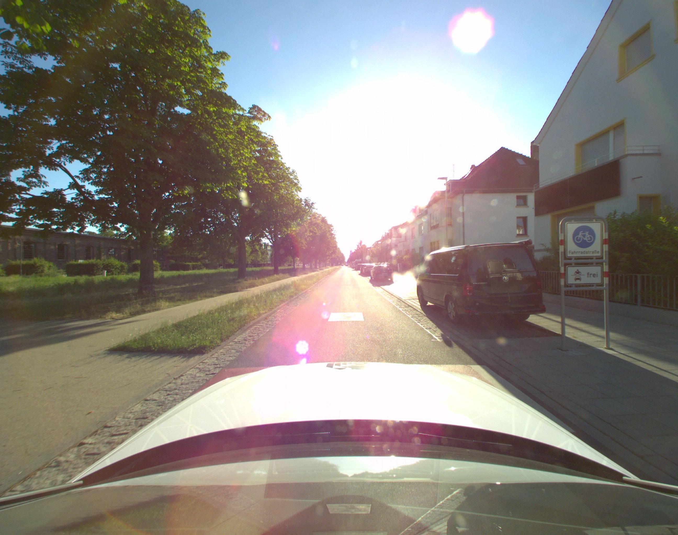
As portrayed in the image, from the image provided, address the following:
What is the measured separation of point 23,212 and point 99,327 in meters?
5.37

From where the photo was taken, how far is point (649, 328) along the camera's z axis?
17.2 feet

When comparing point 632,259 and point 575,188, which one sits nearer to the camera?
point 632,259

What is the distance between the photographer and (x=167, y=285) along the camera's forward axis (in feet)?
53.5

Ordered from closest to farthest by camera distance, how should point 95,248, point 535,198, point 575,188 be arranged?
point 575,188
point 535,198
point 95,248

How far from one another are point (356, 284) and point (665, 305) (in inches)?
599

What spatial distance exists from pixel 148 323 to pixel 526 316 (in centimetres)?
965

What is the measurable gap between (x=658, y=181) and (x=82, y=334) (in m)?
16.3

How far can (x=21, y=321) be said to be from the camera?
6.57 metres

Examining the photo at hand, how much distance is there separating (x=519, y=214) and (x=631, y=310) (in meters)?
18.3

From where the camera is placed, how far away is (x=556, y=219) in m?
10.8

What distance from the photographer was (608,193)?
332 inches

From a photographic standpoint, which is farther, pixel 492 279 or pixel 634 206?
pixel 634 206

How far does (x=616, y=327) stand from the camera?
5.47 metres

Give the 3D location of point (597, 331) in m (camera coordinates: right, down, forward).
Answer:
(5.27, 1.33, 5.26)

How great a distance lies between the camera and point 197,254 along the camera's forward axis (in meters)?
69.4

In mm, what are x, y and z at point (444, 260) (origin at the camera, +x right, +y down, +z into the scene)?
(2823, -165, 7120)

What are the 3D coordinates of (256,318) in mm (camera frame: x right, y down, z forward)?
(-2526, 1490, 7319)

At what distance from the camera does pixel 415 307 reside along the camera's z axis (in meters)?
8.98

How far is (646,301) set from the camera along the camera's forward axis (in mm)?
5970

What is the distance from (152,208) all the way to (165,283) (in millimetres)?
9835

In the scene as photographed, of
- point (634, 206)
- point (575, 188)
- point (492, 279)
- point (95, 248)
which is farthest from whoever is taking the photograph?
point (95, 248)

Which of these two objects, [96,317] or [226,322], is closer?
[226,322]
